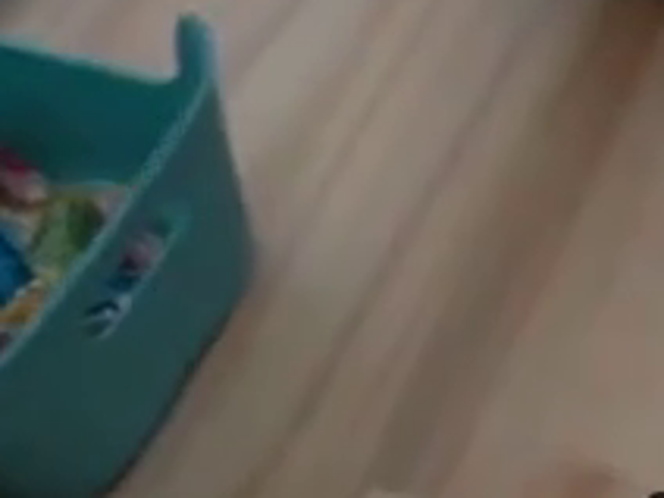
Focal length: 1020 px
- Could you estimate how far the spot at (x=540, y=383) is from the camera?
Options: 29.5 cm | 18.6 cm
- 29.5 cm
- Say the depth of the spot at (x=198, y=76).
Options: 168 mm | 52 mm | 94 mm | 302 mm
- 302 mm
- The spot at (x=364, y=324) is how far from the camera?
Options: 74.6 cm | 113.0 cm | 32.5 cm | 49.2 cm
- 32.5 cm
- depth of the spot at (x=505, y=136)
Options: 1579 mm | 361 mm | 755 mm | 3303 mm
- 361 mm
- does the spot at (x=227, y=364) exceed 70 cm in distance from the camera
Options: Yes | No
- No
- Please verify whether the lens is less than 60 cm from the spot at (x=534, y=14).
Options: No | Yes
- Yes
